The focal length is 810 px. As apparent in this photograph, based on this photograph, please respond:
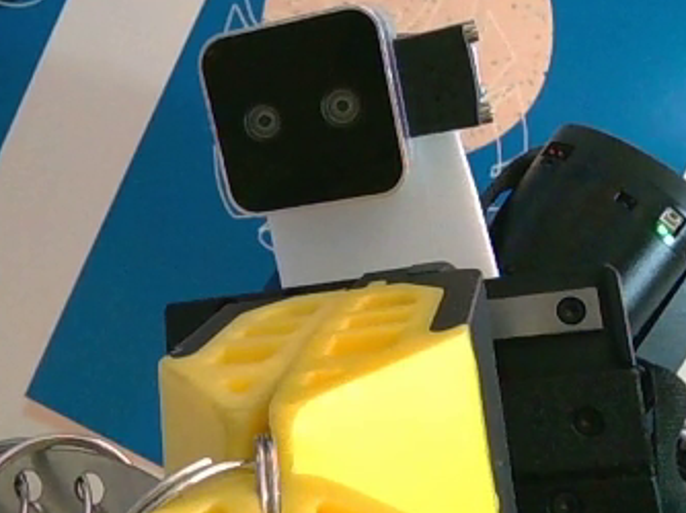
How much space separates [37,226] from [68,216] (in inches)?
1.16

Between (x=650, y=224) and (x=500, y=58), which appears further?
(x=500, y=58)

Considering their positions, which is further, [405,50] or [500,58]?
[500,58]

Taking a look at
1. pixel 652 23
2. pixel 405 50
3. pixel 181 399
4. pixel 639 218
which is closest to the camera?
pixel 181 399

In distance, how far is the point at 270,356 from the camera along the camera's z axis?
0.421 ft

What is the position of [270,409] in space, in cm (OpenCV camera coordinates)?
(-0.9, 1.9, 10.0)

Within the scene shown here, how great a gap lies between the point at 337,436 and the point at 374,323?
0.04 metres

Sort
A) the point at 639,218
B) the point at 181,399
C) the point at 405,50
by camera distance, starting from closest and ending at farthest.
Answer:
1. the point at 181,399
2. the point at 405,50
3. the point at 639,218

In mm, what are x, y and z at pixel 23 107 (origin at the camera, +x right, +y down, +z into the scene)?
(-277, -129, 674)

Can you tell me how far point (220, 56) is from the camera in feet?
0.57

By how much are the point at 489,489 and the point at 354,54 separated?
0.10m

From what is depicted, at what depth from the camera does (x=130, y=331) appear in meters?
0.69

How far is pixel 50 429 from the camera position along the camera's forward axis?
69.9cm

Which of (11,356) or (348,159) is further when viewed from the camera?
(11,356)

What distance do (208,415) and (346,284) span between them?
0.260 ft

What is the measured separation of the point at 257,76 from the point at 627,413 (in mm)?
102

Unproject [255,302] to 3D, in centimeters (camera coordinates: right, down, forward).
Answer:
(-1.9, 1.0, 17.5)

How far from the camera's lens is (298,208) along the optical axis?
18.3 cm

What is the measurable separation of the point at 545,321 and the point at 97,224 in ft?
1.86

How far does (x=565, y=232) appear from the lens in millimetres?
241

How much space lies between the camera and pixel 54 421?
2.292ft

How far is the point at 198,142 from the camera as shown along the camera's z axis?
0.68 meters

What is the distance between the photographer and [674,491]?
255mm
